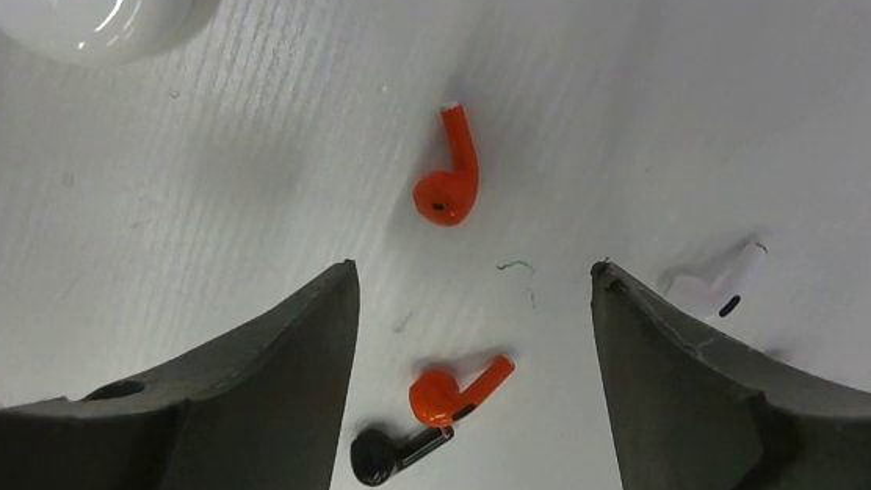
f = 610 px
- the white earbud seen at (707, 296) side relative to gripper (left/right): right
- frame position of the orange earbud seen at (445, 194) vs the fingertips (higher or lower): higher
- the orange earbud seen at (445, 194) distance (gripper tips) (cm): 2
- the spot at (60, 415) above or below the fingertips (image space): below
